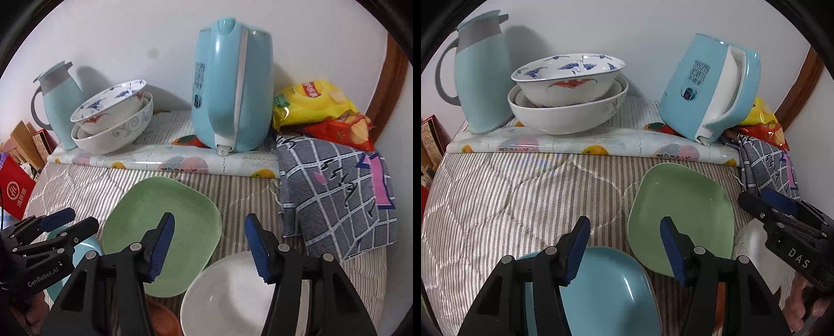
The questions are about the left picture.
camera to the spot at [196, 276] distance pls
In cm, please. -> 16.6
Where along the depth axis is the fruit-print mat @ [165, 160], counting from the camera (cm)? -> 24.0
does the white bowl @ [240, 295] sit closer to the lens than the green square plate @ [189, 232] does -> Yes
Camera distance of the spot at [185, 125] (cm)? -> 32.9
